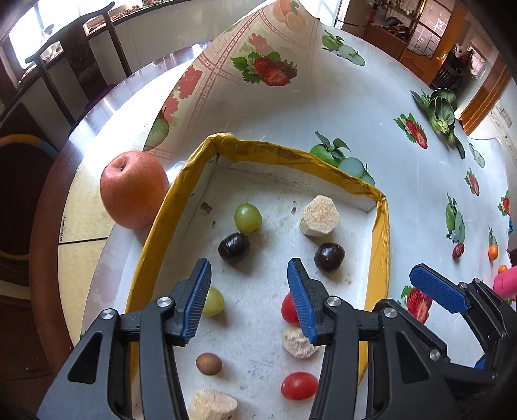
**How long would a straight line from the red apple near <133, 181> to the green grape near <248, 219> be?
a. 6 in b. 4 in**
b. 4 in

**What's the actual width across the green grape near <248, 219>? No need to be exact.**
1 in

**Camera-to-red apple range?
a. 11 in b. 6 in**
b. 6 in

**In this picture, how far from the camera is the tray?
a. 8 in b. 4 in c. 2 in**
a. 8 in

